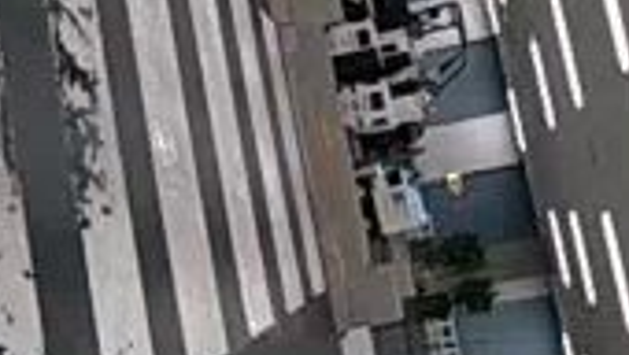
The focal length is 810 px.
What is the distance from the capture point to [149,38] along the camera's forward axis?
3490 mm

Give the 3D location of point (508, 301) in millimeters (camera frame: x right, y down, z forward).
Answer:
(3188, 2028, 13450)

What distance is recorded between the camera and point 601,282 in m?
9.65

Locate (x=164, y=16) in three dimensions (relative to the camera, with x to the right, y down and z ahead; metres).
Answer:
(-0.710, -0.764, 3.750)

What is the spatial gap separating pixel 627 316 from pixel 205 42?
19.392ft

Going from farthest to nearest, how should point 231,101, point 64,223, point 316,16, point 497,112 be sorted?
point 497,112 → point 316,16 → point 231,101 → point 64,223

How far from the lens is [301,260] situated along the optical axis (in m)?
5.76

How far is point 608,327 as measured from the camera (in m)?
9.66

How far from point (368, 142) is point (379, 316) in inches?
155.91

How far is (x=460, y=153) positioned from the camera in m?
13.10

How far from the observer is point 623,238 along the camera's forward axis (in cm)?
791.3

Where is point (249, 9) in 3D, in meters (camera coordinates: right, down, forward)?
(-0.470, -1.219, 5.737)

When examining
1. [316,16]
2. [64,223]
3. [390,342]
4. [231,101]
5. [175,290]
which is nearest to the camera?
[64,223]

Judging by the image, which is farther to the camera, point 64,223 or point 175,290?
point 175,290

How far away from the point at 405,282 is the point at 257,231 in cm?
389.4

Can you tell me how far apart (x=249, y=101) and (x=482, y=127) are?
8485 millimetres

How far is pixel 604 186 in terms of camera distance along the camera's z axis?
8.20 meters

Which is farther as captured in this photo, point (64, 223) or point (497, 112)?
point (497, 112)

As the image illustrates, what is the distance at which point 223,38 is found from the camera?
4814mm

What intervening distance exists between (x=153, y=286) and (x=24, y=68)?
1.01m

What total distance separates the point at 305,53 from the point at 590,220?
13.878 ft

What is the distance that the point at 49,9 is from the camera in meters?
2.58
